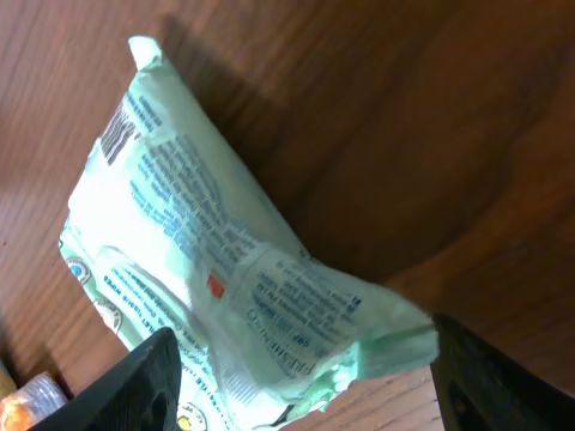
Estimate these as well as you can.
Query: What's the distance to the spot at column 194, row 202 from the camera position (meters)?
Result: 0.096 metres
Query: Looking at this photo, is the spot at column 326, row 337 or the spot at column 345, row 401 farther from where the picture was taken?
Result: the spot at column 345, row 401
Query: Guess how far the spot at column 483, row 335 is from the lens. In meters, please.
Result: 0.100 metres
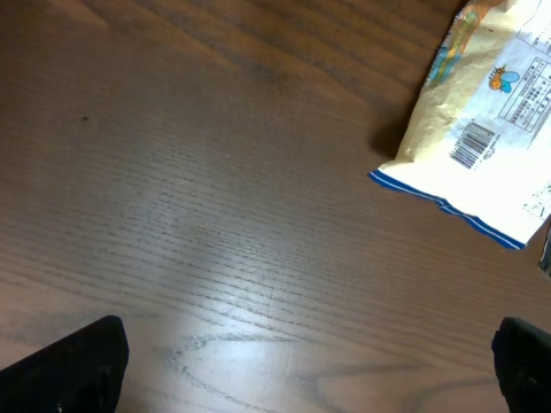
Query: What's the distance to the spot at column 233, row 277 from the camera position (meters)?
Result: 0.273 metres
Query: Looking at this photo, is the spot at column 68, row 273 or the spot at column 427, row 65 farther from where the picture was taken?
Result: the spot at column 68, row 273
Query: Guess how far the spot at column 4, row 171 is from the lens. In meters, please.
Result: 0.248 metres
